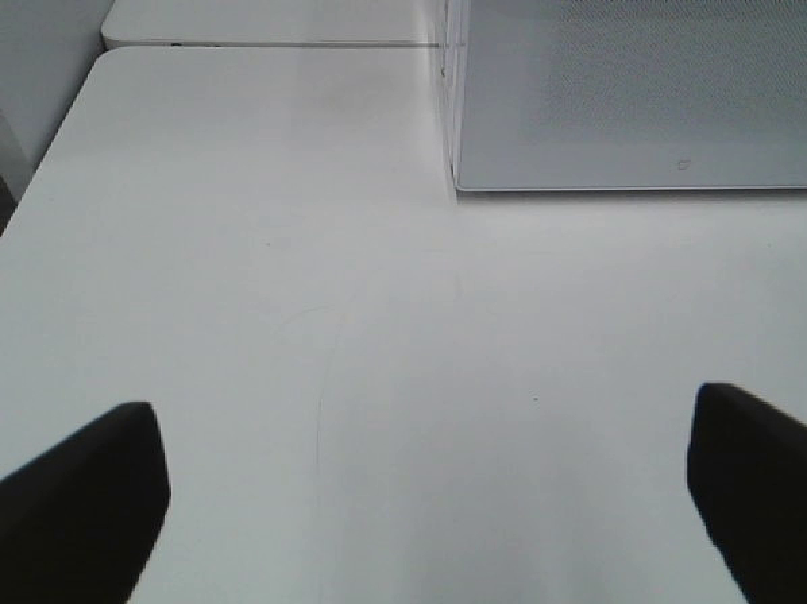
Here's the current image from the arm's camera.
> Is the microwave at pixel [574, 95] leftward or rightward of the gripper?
Right.
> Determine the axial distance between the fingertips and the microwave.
Approx. 38.1 cm.
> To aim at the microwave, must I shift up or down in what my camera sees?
Up.
